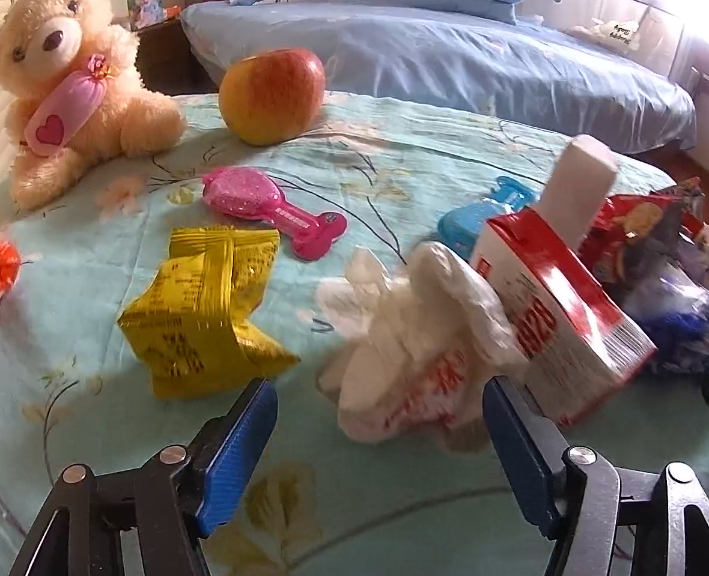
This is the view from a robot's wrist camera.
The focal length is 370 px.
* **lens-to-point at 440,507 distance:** 11 cm
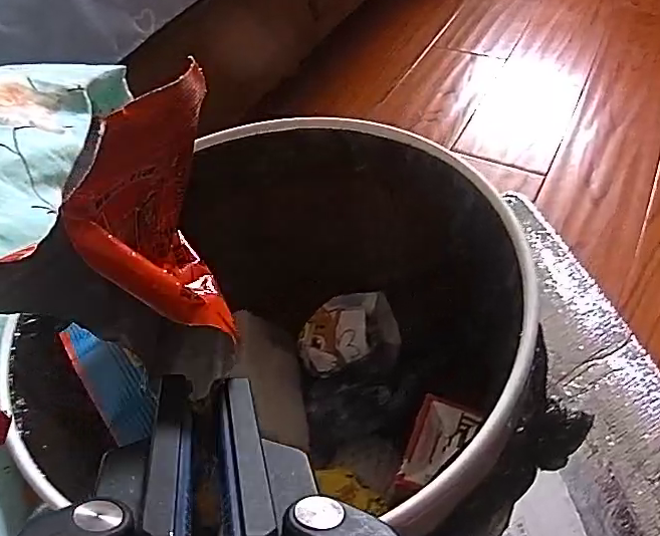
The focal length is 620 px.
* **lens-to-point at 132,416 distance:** 12 cm
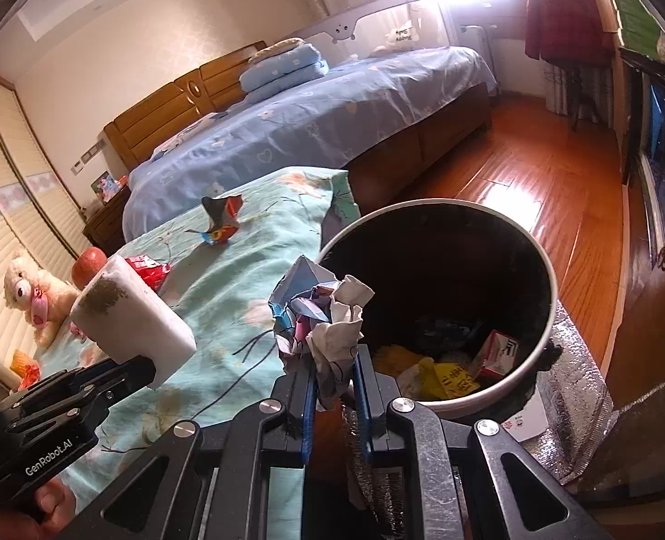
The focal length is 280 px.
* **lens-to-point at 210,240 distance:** 28 cm
